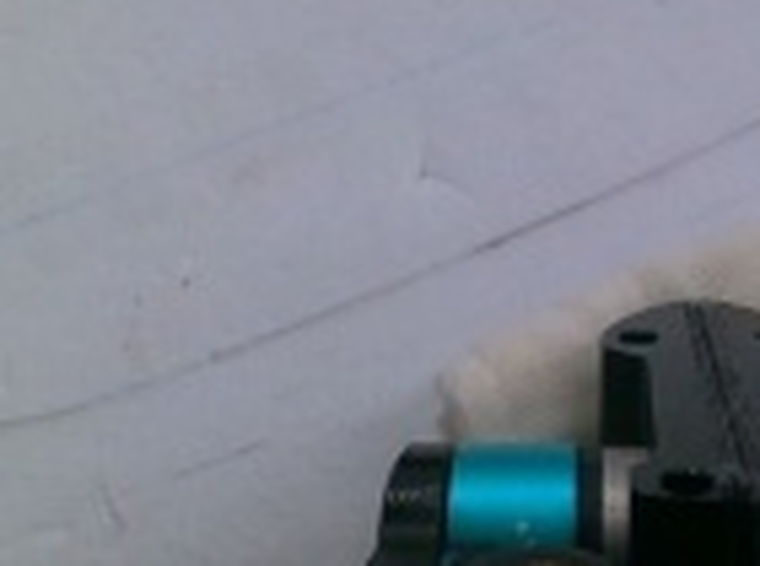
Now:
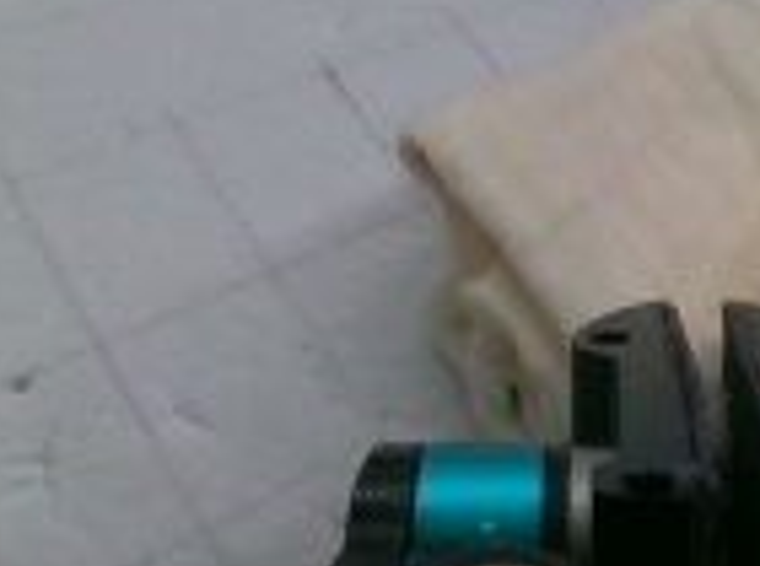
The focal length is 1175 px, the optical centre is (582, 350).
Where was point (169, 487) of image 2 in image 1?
out of view
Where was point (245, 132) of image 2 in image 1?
out of view
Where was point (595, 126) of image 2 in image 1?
out of view
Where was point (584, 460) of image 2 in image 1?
on the gripper
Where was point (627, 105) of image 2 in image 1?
out of view
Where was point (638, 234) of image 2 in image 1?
out of view
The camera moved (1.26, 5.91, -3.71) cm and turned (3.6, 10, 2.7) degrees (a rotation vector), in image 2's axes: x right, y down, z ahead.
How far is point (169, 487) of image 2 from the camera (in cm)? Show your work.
In image 1: out of view, so can't triangulate
Depth by eye: about 11.3 cm
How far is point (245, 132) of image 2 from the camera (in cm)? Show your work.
In image 1: out of view, so can't triangulate
Depth by eye: about 13.7 cm
